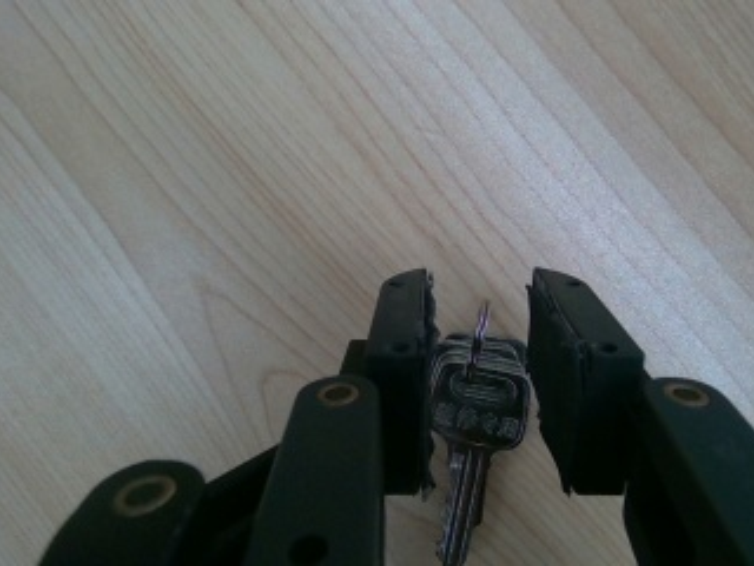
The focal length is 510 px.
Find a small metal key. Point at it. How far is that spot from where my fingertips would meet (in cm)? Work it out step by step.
Where the fingertips would meet: pixel (478, 312), depth ≈ 11.2 cm
Small metal key: pixel (474, 425), depth ≈ 12.4 cm
Ahead = object depth - fingertip depth = 12.4 - 11.2 = 1.2 cm
Right of the fingertips ≈ 0.0 cm
Down from the fingertips ≈ 2.8 cm
Straight-line distance = √(ahead² + right² + down²) = √(1.2² + 0.0² + 2.8²) = 3.0 cm
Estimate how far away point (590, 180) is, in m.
0.134
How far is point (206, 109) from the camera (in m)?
0.139
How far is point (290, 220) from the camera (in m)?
0.138
